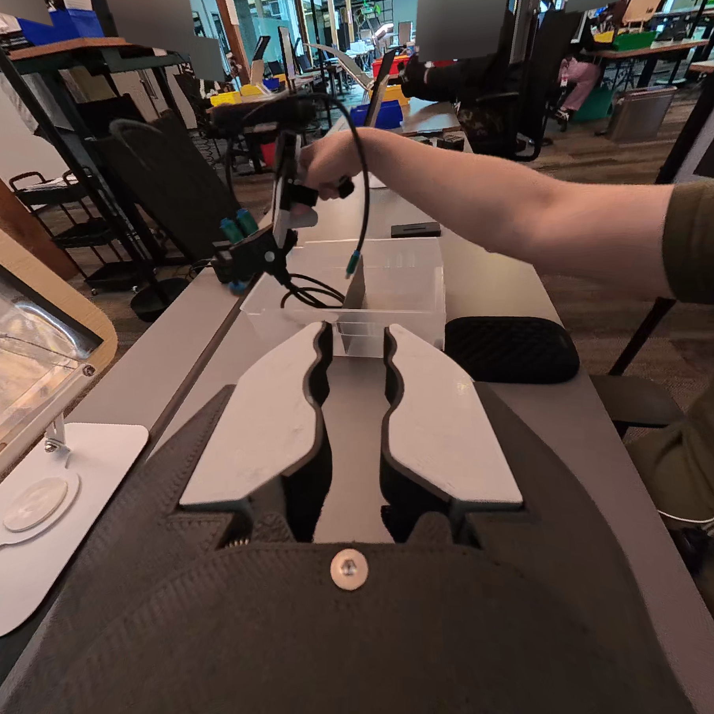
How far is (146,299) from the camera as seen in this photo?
1988mm

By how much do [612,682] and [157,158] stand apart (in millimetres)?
1219

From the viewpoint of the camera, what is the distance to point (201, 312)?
25.87 inches

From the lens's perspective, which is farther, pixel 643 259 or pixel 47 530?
pixel 47 530

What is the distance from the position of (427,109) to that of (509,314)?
2146 millimetres

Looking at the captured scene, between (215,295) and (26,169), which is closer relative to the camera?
(215,295)

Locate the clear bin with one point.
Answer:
(395,293)

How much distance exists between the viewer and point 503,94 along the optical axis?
1.593 meters

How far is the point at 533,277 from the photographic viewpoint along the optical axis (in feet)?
1.961

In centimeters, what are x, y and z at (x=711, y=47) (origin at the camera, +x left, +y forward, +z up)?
(-399.8, 341.5, 350.0)

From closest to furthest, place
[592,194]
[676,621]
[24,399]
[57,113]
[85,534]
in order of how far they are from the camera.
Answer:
1. [676,621]
2. [24,399]
3. [592,194]
4. [85,534]
5. [57,113]

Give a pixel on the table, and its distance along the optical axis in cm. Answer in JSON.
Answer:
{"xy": [501, 293], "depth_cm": 57.5}

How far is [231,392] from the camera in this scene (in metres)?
0.091

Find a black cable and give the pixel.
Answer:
(366, 195)

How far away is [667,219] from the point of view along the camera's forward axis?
29.0 centimetres

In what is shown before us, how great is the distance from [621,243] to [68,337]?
0.589 meters

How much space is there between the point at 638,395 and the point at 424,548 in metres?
0.655

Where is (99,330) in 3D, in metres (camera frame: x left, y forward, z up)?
(0.304, 0.378, 0.034)

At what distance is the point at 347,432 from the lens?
16.31 inches

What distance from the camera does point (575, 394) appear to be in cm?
40.9
